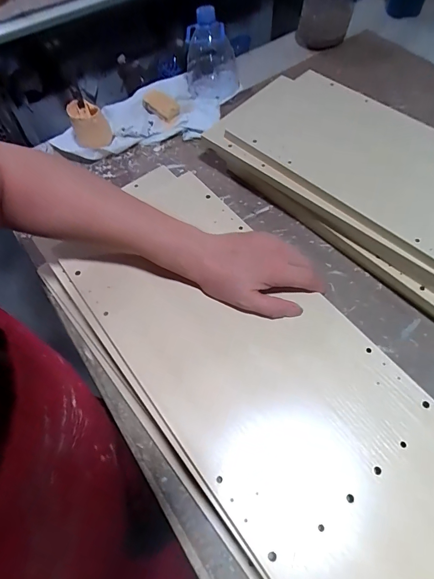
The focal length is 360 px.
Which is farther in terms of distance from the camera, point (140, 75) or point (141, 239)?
point (140, 75)

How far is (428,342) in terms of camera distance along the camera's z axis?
1.400ft

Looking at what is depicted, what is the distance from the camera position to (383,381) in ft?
1.039

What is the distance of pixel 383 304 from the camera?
0.459 m

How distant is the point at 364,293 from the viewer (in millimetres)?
467

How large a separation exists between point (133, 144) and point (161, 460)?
1.765 ft

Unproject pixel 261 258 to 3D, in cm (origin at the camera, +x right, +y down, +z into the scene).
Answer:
(4.3, -3.0, 34.4)

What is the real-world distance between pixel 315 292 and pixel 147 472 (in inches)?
10.25

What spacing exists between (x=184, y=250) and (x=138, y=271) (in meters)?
0.075

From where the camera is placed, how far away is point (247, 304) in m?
0.347

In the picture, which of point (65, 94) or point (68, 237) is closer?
point (68, 237)

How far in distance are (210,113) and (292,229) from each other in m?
0.349

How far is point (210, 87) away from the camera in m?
0.735

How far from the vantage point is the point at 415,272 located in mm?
422

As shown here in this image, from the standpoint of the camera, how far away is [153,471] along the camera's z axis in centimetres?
37.6

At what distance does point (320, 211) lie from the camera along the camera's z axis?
0.481 m

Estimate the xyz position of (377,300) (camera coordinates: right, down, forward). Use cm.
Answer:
(20.9, 1.5, 46.3)

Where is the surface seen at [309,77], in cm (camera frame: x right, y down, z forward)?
(15.7, -36.0, 61.4)

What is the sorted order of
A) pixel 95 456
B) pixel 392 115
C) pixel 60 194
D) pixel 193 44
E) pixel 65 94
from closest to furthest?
pixel 95 456, pixel 60 194, pixel 392 115, pixel 193 44, pixel 65 94

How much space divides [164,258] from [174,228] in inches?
1.23

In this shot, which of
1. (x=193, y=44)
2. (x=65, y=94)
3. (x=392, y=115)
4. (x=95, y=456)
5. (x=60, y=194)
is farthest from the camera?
(x=65, y=94)

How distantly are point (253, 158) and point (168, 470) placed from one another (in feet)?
1.390

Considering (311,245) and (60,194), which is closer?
(60,194)
